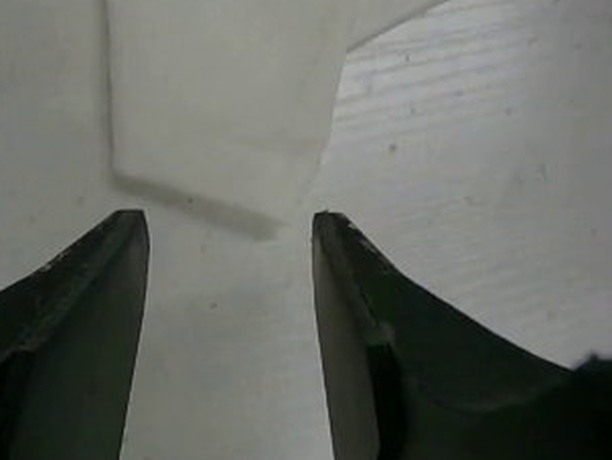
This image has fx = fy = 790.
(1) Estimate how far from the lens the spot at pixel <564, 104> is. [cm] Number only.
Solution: 23.3
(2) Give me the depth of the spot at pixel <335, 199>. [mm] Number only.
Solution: 220
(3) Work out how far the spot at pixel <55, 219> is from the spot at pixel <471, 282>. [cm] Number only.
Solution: 11.5
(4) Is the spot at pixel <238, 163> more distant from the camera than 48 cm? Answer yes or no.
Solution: No
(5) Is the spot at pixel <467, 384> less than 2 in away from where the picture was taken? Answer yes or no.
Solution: No
